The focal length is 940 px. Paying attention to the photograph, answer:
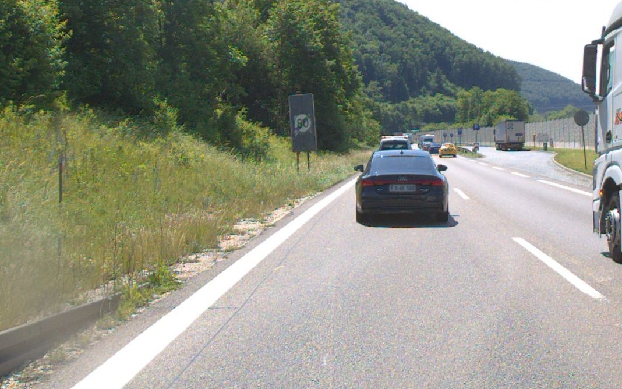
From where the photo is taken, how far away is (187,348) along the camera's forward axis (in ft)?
24.0

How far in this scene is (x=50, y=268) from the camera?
10.9 meters

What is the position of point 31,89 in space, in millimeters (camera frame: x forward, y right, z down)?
(28146, -8174, -2952)

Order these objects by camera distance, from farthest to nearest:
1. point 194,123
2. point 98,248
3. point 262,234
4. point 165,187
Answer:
1. point 194,123
2. point 165,187
3. point 262,234
4. point 98,248

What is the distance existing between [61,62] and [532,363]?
83.0 feet

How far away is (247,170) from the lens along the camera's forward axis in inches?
1450

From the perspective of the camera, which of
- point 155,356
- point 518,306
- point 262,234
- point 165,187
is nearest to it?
point 155,356

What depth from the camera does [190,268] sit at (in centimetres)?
1256

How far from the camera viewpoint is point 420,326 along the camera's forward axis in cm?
818

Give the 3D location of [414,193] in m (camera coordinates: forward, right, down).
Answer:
(17.84, 1.96, -0.02)

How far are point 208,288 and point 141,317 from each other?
5.53 feet

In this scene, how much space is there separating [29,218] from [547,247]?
789 centimetres

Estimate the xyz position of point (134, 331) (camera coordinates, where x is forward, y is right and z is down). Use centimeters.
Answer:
(804, -146, 108)

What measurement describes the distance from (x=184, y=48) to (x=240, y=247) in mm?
34489

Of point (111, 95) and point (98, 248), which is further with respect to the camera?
point (111, 95)

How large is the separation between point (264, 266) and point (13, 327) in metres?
4.78

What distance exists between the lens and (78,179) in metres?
20.9

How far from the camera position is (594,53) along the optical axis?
1280cm

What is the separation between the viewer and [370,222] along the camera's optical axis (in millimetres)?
19085

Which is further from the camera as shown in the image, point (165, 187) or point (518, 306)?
point (165, 187)

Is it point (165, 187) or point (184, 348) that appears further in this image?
point (165, 187)

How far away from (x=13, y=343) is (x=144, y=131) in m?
27.2

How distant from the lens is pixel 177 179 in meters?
27.3
